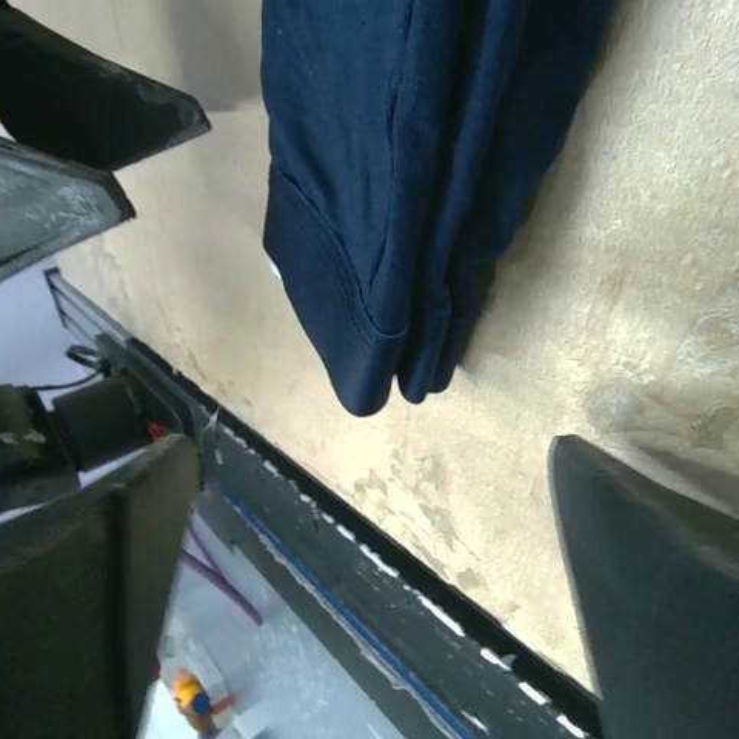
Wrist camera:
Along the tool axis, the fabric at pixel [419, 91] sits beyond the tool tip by thirty-four millimetres.
